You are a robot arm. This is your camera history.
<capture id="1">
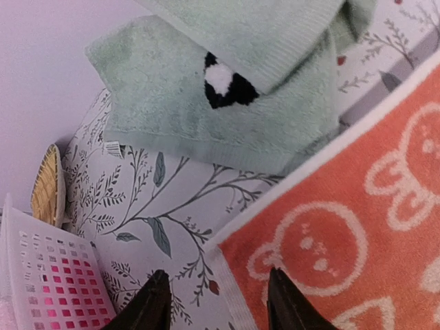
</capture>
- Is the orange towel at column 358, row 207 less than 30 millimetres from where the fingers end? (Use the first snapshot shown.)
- no
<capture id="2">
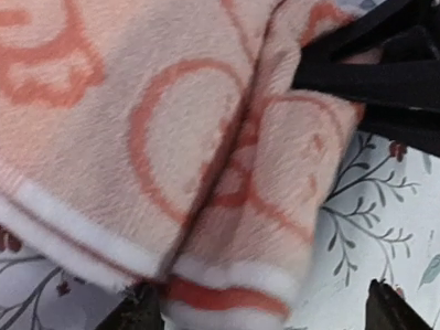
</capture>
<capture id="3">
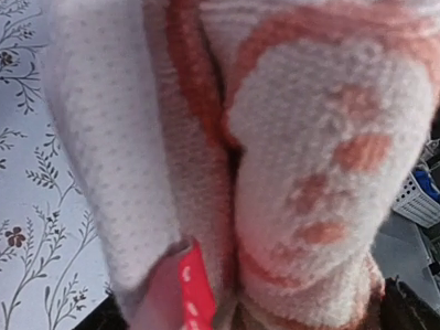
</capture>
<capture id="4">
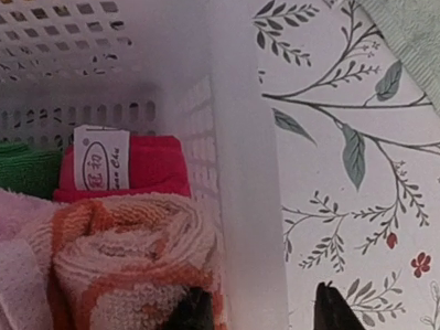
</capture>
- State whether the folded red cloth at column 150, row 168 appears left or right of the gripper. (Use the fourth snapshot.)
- Left, I think.
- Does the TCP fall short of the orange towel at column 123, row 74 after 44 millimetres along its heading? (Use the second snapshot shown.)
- no
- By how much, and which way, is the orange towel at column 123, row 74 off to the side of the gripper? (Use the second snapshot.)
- For the orange towel at column 123, row 74: 39 millimetres to the left.
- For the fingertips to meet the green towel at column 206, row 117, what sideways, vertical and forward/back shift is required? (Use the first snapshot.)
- 8 millimetres to the left, 46 millimetres up and 97 millimetres forward.
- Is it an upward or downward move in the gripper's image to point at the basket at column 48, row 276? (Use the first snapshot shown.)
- Down in the wrist-cam view.
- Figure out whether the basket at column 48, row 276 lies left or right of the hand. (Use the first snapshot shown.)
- Left, judging by the image.
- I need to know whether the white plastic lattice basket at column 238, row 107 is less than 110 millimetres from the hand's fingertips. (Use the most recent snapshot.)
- yes
